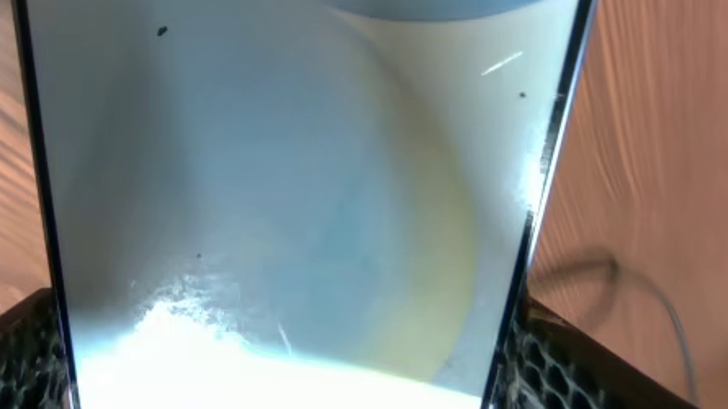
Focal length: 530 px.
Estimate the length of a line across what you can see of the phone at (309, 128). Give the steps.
Real size ≈ 7.4 cm
Edges: (30, 128), (563, 128)
Size in pixels = 563 - 30 = 533 px
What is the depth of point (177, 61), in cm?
7.0
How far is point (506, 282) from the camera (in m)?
0.08
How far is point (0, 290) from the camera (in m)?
0.25
